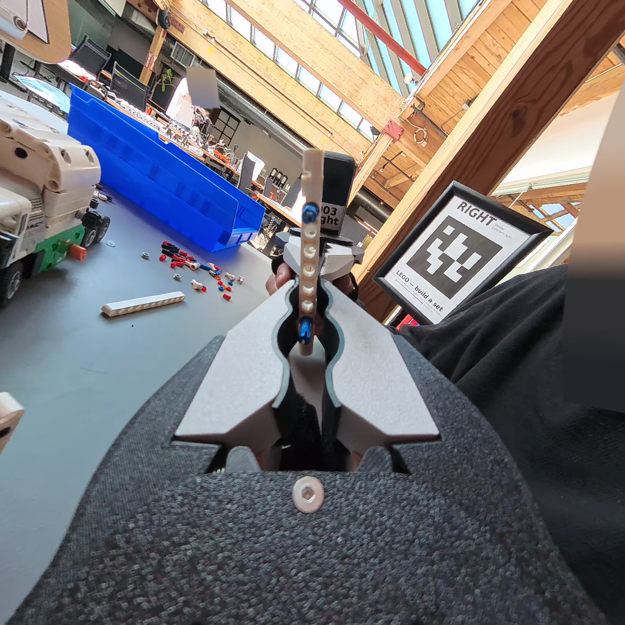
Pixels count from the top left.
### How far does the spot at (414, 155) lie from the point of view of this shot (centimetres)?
495.1 centimetres

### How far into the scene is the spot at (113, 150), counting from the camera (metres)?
0.404 metres

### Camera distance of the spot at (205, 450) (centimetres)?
6.1 centimetres

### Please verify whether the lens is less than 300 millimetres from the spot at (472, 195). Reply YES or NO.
NO

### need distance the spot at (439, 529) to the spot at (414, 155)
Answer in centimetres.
605.8 centimetres

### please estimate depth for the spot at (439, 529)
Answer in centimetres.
4.5 centimetres

